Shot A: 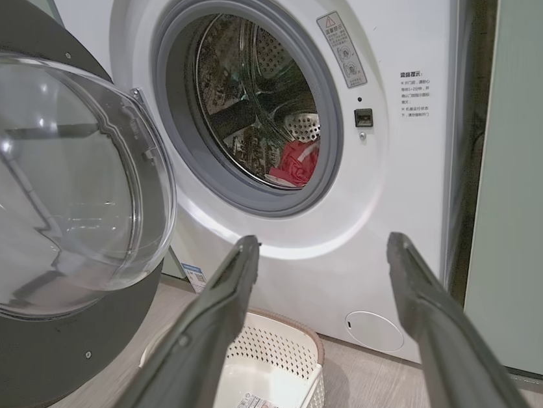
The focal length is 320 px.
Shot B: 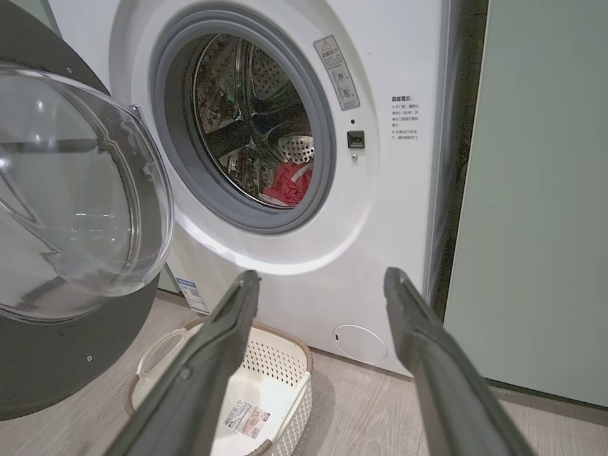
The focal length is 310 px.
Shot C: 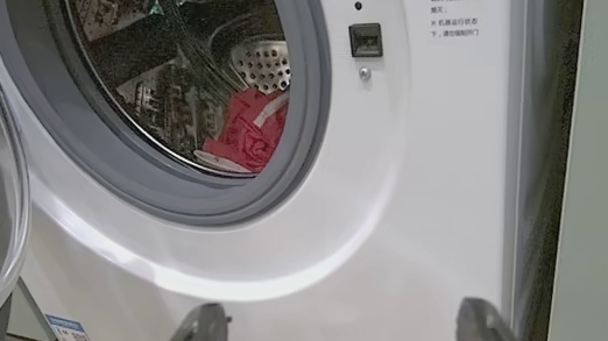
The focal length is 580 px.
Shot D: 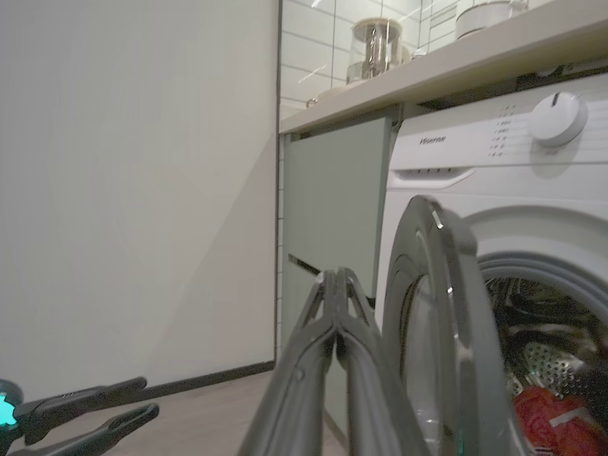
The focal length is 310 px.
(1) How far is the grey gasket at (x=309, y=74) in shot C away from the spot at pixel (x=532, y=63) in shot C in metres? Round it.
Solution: 0.16 metres.
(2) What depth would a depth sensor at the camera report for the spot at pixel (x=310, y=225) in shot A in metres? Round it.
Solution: 0.53 metres.
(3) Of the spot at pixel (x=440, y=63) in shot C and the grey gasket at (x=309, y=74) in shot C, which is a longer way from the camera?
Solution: The grey gasket at (x=309, y=74) in shot C.
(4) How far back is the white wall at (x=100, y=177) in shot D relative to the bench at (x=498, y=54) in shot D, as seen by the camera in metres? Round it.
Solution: 0.59 metres.
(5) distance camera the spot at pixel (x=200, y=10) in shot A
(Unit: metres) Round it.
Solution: 0.42 metres.
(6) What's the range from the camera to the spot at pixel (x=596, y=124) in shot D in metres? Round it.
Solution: 0.30 metres.
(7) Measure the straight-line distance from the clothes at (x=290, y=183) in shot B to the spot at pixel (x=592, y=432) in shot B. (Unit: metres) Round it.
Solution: 0.71 metres.
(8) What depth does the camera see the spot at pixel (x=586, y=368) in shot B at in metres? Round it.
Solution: 0.42 metres.
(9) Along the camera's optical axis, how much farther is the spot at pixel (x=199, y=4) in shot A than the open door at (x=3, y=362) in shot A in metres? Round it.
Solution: 0.09 metres.
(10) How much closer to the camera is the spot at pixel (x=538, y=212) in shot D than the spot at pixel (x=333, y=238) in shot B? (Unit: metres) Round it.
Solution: 0.15 metres.
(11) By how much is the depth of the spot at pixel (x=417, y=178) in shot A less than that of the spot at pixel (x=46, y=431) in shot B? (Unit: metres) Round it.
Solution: 0.30 metres.
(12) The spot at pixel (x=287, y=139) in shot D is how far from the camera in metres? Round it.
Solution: 1.11 metres.
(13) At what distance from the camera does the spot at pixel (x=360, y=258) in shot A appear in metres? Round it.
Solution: 0.48 metres.
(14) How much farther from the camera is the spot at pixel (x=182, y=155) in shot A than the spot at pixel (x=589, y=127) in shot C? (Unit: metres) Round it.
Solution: 0.24 metres.
